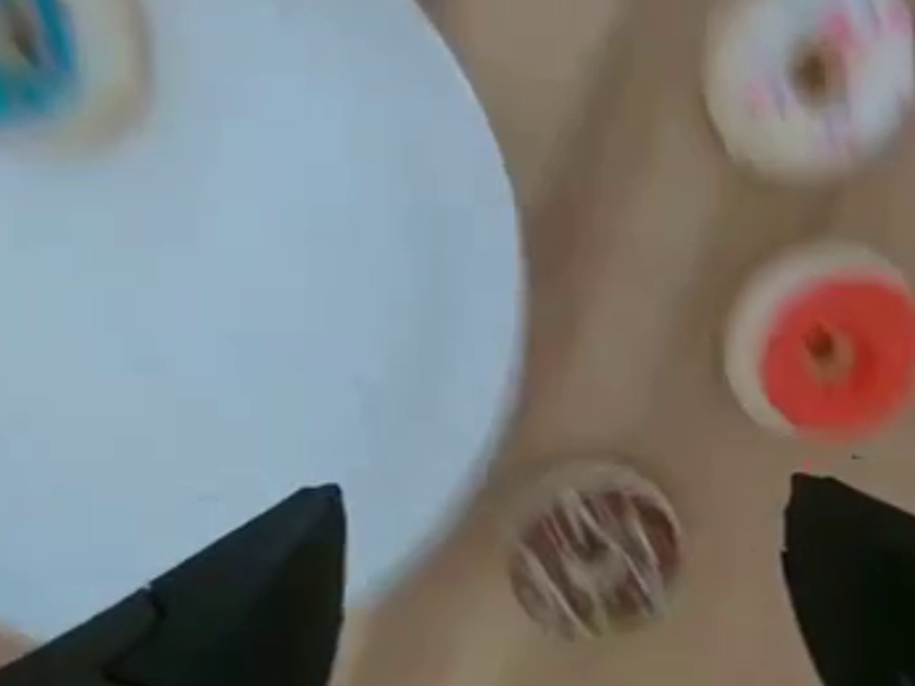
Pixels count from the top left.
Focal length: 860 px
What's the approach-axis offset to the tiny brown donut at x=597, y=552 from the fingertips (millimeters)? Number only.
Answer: 110
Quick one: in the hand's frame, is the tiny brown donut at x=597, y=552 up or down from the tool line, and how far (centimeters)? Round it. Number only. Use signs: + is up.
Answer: -8
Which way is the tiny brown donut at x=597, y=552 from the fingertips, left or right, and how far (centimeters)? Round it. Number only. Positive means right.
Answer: 2
